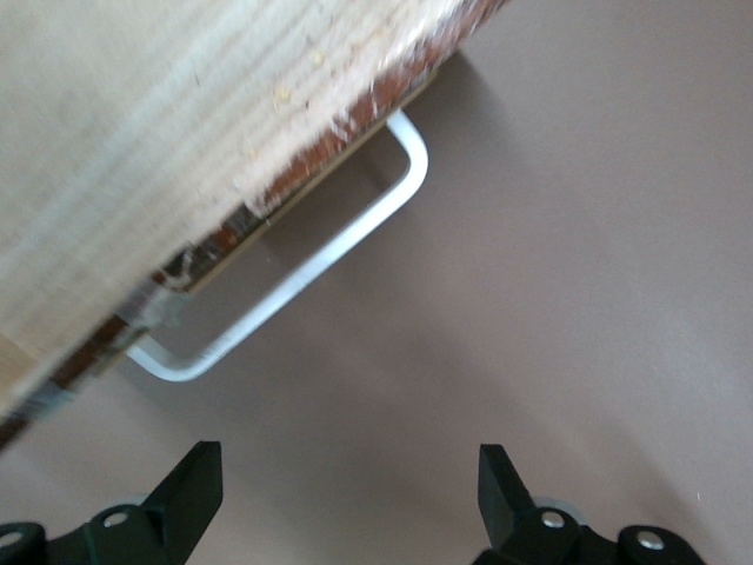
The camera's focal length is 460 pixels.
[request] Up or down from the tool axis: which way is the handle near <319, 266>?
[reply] You'd move up.
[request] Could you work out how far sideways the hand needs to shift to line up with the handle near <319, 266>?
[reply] 1.7 centimeters left, approximately.
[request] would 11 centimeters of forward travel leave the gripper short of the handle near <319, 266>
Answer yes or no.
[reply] no
